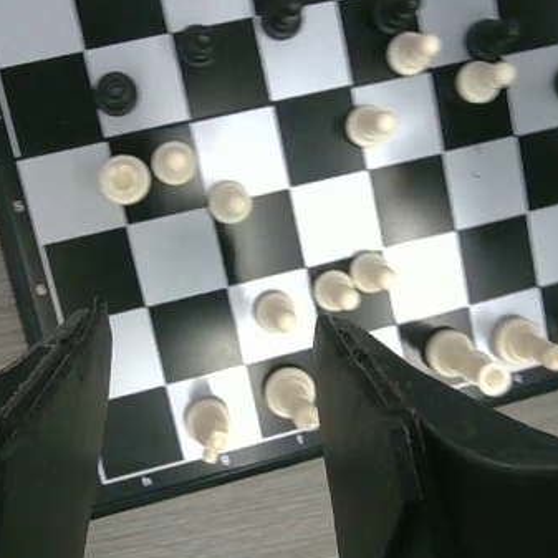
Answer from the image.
What's the actual width across the white pawn @ [481, 81]? Use cm.
2.1cm.
Set the gripper width for the square @ [174, 247]: how wide is it?
(A) 7.3cm
(B) 2.0cm
(C) 3.1cm
(D) 4.7cm
(C) 3.1cm
How much distance separates the camera from the square @ [174, 247]?
(A) 50.0cm
(B) 11.8cm
(C) 103.2cm
(D) 24.3cm
(D) 24.3cm
How long would a straight line from the square @ [174, 247] to the black-and-white checkered chessboard @ [532, 206] be?
(A) 14.4cm
(B) 23.4cm
(C) 8.9cm
(D) 37.9cm
(A) 14.4cm
